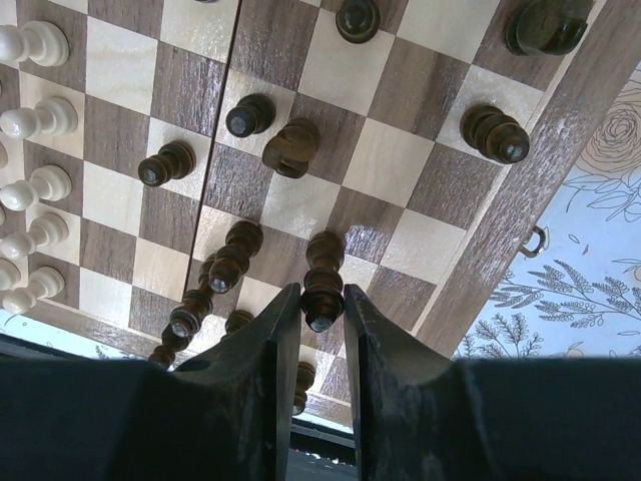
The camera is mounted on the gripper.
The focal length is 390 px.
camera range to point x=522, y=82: 15 centimetres
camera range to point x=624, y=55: 14 centimetres
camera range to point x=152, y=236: 19 centimetres
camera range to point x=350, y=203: 17 centimetres
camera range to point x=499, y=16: 14 centimetres
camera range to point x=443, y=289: 19 centimetres
